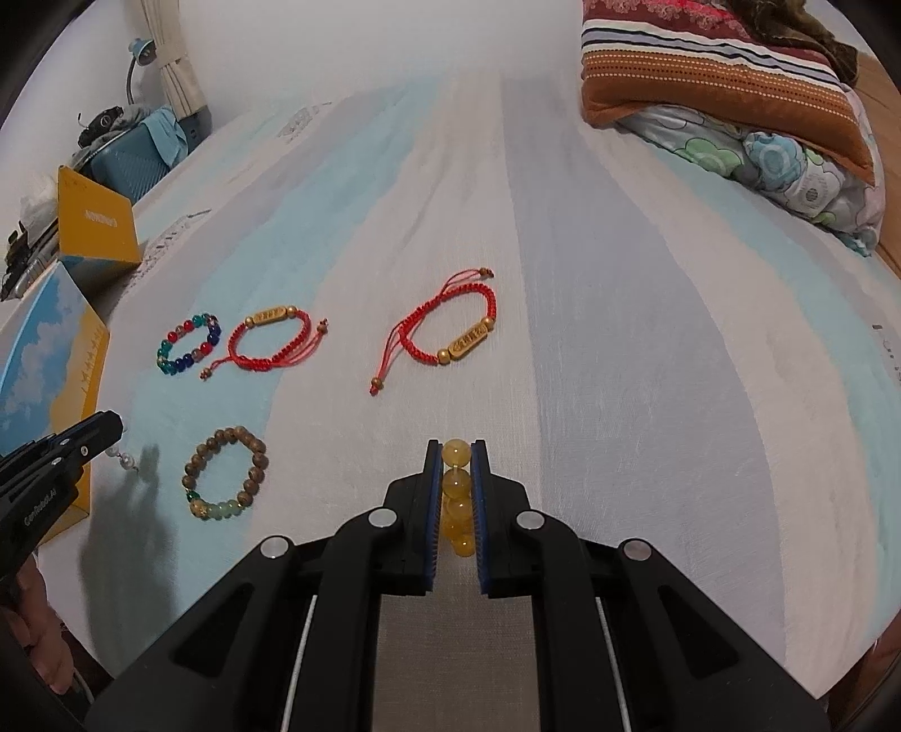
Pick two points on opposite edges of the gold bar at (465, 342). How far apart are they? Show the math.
Actual size ≈ 2.8 cm
Edges: (450, 355), (486, 326)
Size in the image = √((486 - 450)² + (355 - 326)²) = 46 px
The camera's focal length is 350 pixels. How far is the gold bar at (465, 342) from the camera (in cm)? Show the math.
Depth = focal length · actual size / size in the image = 350 · 2.8 / 46 = 21.3 cm
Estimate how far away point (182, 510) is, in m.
0.145
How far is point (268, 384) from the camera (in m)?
0.191
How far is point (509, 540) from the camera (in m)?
0.071
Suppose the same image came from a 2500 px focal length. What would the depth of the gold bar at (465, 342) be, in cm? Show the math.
Depth = focal length · actual size / size in the image = 2500 · 2.8 / 46 = 152.2 cm
